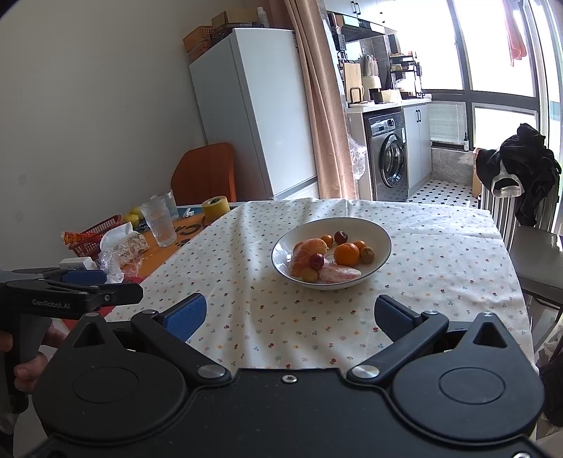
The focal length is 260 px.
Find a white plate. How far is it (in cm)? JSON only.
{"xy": [358, 229], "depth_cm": 49.2}
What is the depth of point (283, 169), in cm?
127.7
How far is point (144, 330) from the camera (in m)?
0.072
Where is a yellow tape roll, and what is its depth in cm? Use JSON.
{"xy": [215, 207], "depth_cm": 73.9}
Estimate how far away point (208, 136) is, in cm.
145.9
